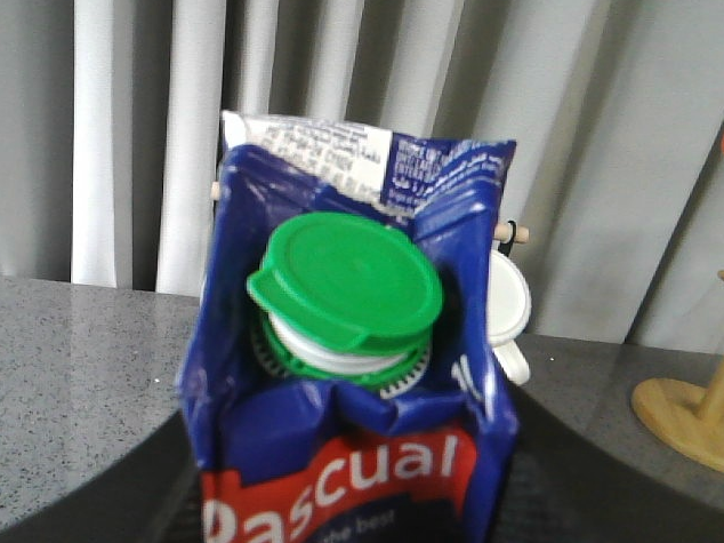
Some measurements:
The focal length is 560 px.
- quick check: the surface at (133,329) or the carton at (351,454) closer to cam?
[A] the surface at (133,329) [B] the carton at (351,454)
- B
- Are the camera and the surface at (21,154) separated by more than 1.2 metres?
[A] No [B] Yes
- A
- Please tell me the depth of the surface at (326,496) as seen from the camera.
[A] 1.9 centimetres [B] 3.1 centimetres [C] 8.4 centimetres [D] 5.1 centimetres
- C
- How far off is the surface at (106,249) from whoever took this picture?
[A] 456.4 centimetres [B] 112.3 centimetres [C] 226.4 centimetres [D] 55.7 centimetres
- D
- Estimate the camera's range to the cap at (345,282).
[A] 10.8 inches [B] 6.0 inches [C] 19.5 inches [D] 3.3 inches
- D
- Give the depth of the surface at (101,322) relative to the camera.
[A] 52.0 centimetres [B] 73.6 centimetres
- A
